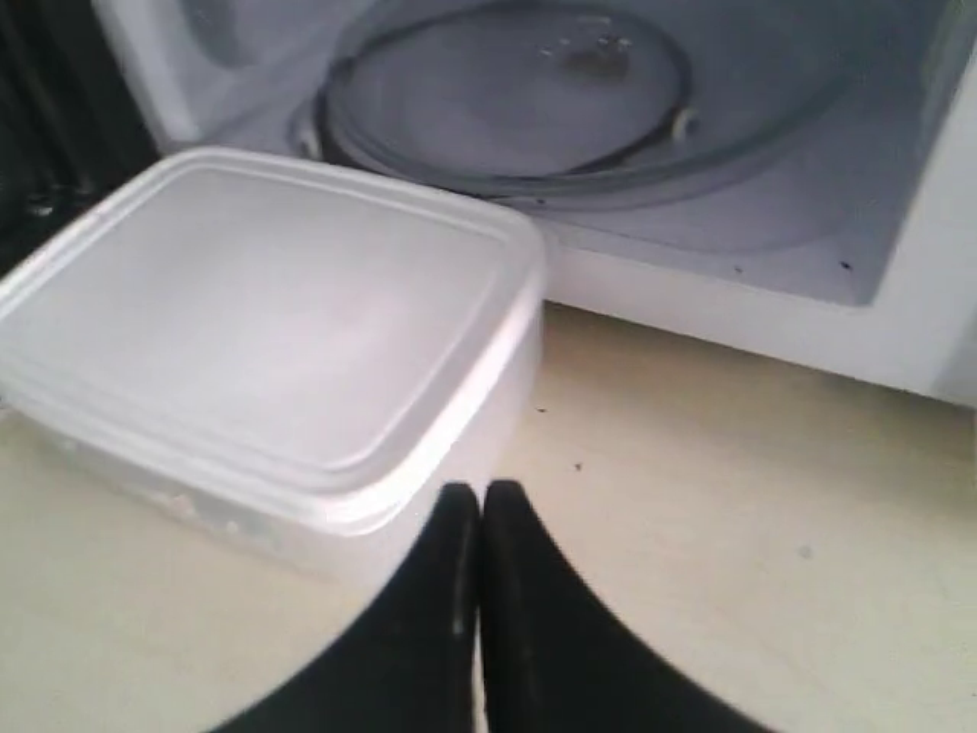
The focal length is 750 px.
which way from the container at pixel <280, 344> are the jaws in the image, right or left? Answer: Right
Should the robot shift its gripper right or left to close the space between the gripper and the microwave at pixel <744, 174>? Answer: Right
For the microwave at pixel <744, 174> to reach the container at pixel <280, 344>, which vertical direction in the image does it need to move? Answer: Down
